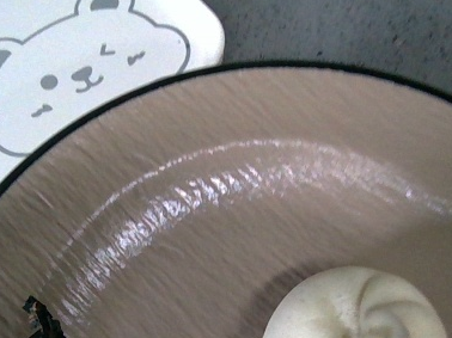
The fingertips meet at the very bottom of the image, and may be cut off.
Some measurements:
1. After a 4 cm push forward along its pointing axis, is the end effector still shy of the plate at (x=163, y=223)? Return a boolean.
true
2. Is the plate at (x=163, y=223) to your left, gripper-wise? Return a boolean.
true
